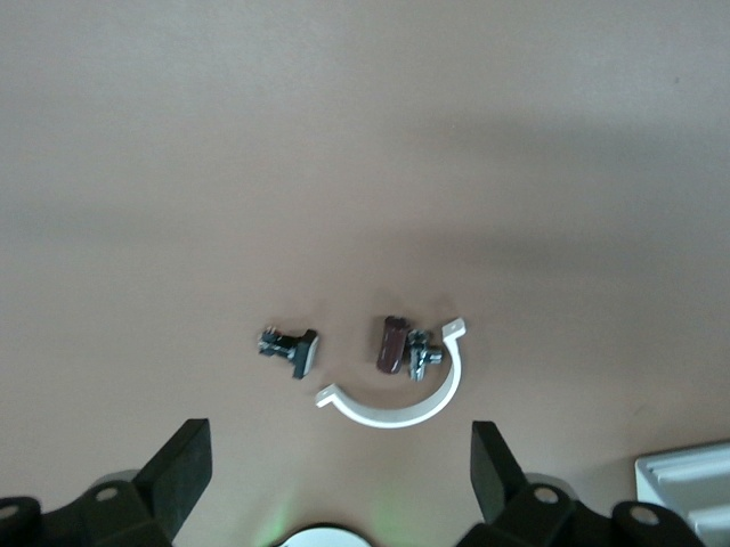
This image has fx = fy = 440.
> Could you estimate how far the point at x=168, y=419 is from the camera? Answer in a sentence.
The z-distance from the camera to the point at x=168, y=419 is 570 mm.
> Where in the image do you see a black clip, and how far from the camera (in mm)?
x=292, y=345, 506 mm
